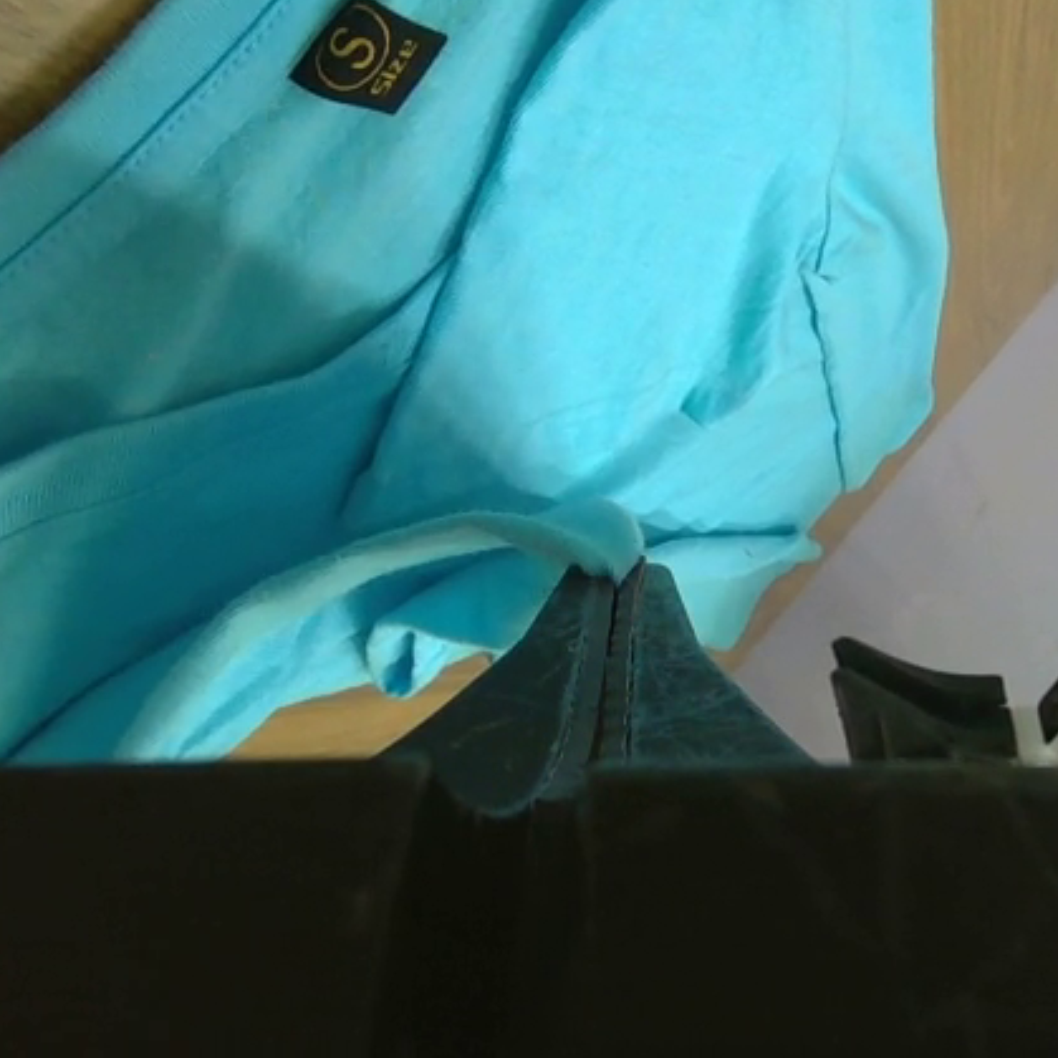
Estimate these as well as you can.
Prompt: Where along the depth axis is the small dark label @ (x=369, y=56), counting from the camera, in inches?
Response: The camera is 5.7in from the small dark label @ (x=369, y=56).

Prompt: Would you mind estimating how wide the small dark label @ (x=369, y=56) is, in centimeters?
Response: Probably around 1.6cm.

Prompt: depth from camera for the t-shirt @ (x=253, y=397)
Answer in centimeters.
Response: 17.9cm from the camera.

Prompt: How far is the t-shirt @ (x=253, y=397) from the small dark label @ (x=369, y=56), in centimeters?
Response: My estimate is 6.6cm.

